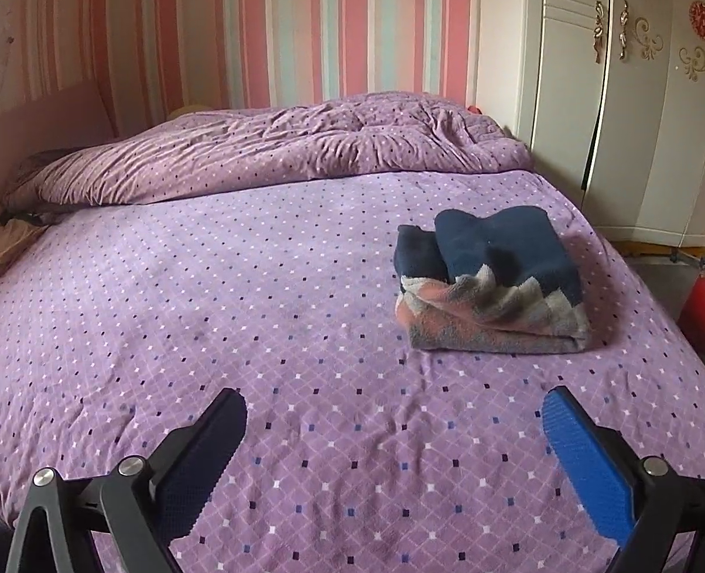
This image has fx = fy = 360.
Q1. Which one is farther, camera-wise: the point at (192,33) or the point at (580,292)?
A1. Probably the point at (192,33).

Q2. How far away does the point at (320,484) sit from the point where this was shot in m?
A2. The point at (320,484) sits about 0.322 meters away.

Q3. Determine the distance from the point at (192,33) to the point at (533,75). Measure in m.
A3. 1.731 meters

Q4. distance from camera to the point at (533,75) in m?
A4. 1.080 meters.

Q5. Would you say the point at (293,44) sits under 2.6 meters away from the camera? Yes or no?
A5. yes

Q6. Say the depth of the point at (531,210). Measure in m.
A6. 0.591 meters or so.

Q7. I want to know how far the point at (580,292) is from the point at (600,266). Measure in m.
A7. 0.224 meters or so.

